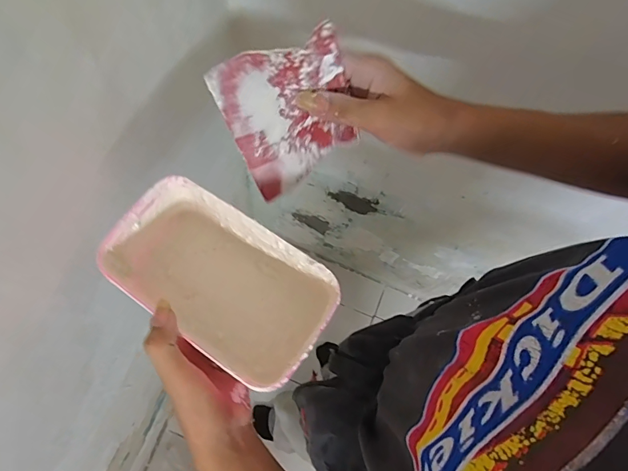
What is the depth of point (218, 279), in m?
0.321
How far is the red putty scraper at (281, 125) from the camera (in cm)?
34.6
